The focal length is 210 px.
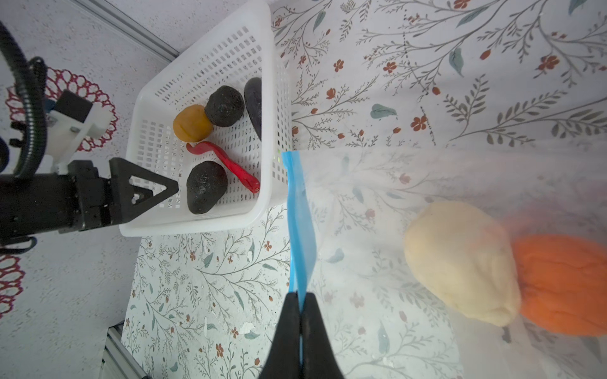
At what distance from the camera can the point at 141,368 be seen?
0.45 metres

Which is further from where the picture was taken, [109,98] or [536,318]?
[109,98]

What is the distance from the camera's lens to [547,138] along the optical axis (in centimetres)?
18.2

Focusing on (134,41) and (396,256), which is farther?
(134,41)

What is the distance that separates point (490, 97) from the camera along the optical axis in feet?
0.68

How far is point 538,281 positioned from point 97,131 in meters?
0.44

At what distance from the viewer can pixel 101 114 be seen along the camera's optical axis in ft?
0.84

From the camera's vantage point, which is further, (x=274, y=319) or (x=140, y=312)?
(x=140, y=312)

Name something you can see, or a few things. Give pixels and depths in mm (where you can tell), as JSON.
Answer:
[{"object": "cream ball", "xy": [460, 262], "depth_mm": 166}, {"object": "light blue zipper", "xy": [299, 230]}]

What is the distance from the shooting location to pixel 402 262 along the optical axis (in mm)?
227

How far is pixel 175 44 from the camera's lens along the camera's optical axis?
0.60 metres

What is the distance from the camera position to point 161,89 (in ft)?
1.29

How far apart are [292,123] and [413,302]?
10.55 inches

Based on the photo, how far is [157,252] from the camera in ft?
1.60

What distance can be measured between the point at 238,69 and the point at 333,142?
0.20 m

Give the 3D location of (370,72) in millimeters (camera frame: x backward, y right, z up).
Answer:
(-278, 91, 138)

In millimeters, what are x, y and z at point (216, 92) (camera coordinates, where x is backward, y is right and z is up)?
(-353, -142, 143)

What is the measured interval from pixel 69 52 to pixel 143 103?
25.7 cm
